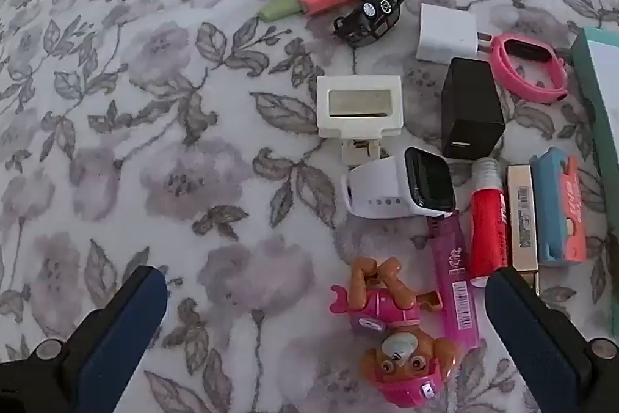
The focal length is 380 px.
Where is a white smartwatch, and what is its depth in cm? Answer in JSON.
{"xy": [412, 181], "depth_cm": 16.9}
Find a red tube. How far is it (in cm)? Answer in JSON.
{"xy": [490, 233], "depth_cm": 18.0}
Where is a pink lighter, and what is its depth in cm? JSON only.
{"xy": [459, 316], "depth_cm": 17.4}
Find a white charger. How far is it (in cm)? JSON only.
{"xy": [449, 32], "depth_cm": 23.5}
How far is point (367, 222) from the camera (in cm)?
21.1
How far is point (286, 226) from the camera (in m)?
0.212
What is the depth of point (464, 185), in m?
0.216
